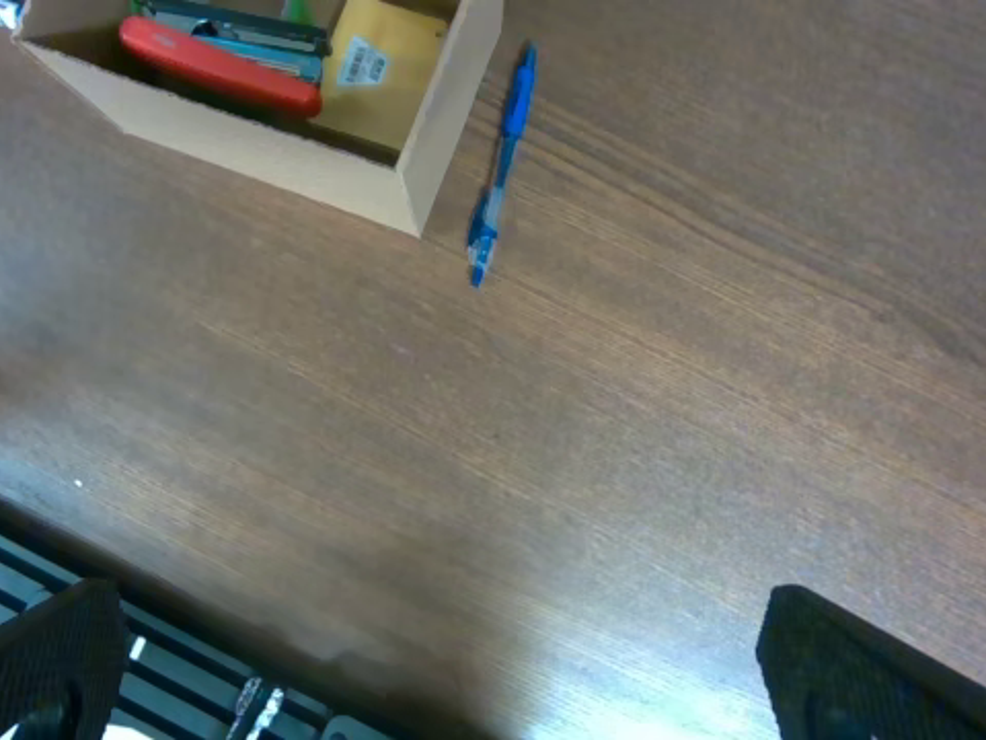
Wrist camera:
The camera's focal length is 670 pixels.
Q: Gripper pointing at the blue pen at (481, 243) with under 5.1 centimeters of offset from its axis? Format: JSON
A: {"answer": true}
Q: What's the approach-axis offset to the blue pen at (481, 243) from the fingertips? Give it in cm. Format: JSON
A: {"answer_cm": 30}
